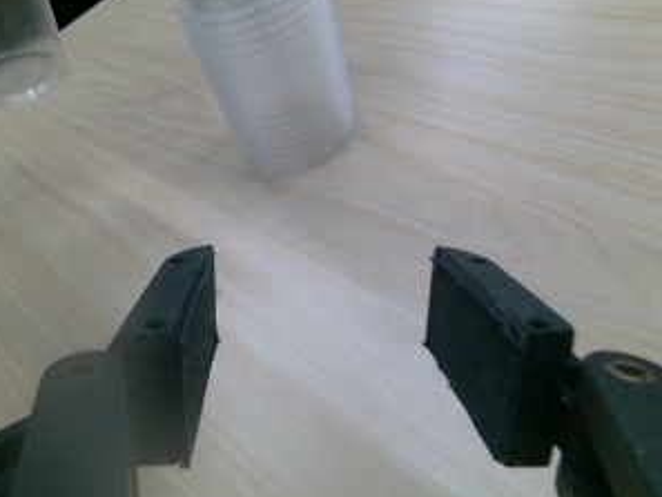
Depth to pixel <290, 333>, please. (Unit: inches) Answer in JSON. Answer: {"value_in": 8.1}
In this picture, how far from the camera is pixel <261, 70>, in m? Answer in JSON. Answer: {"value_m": 0.220}
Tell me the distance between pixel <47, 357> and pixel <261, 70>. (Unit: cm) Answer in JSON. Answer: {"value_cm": 17.4}
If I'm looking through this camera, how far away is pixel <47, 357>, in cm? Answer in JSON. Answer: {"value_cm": 22.6}
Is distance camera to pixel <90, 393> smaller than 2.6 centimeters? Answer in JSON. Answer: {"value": false}
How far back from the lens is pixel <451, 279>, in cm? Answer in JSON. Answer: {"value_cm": 9.3}
